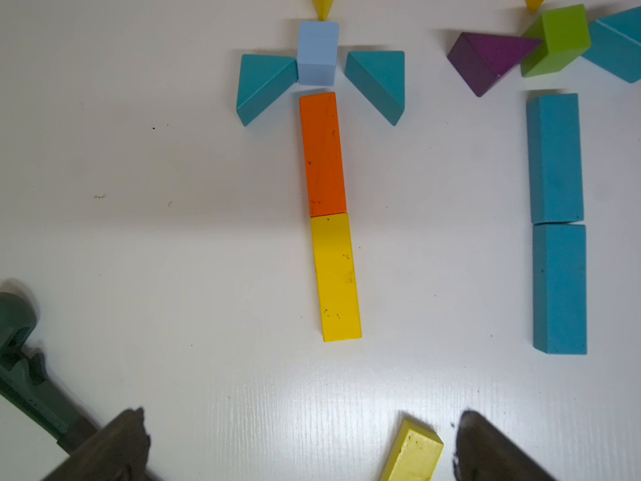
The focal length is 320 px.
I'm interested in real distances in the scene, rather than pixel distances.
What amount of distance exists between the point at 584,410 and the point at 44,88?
0.506m

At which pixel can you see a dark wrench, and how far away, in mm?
(4, 358), 235 mm

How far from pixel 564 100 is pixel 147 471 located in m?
0.426

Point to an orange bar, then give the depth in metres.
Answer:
(321, 153), 0.248 metres

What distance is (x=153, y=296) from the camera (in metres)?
0.255

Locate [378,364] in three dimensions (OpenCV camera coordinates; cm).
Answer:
(4.5, 9.3, 25.4)

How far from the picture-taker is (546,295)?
0.246 meters

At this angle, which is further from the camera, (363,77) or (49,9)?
(49,9)

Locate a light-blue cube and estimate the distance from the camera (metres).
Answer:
(318,52), 0.236 metres

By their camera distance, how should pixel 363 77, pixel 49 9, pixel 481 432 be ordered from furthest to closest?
pixel 49 9
pixel 363 77
pixel 481 432

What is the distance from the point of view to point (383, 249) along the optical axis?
0.259 meters

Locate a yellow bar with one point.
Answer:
(336, 276)

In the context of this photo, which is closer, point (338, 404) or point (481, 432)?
point (481, 432)

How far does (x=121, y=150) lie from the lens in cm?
26.2

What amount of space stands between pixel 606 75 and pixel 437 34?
134 millimetres

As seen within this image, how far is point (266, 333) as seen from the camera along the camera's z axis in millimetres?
255

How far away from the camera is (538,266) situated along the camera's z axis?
25.4 cm

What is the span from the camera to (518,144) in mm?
264

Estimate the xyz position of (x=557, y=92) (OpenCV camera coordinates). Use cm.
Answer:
(18.7, -10.9, 26.7)

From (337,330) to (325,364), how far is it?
33 millimetres

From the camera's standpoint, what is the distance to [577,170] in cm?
25.0
